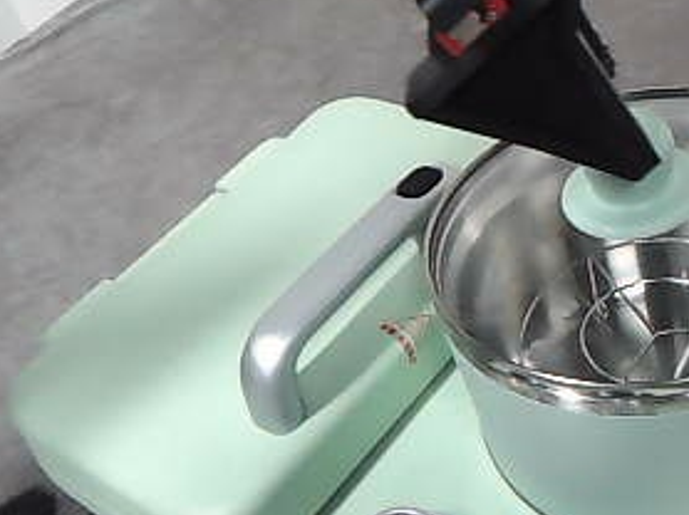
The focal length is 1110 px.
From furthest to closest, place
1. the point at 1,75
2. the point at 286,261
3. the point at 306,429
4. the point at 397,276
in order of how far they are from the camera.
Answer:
the point at 1,75
the point at 286,261
the point at 397,276
the point at 306,429

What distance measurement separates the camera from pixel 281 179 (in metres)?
0.57

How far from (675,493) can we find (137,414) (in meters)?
0.23

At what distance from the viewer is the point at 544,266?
0.41 metres

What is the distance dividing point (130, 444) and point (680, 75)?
414mm

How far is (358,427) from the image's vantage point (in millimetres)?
454

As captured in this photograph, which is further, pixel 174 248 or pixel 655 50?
pixel 655 50

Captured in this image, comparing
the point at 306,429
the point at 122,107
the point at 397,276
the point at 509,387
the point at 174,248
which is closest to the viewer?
the point at 509,387

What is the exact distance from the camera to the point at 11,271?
0.74 metres

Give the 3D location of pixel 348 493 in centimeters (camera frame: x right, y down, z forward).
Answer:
(0.2, 9.6, 45.3)

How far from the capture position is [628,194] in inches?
14.16

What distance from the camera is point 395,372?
1.523 feet

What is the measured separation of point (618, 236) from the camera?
1.189 ft

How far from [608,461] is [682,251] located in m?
0.08

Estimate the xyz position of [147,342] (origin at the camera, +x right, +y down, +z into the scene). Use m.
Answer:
(-0.089, 0.039, 0.508)

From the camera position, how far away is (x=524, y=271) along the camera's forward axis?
41.5 cm

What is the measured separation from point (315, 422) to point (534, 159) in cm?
13.5

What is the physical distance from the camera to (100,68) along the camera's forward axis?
91.2cm

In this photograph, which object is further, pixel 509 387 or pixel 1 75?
pixel 1 75

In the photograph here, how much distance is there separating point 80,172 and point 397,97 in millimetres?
233

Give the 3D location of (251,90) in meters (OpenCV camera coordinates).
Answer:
(-0.068, -0.122, 0.819)
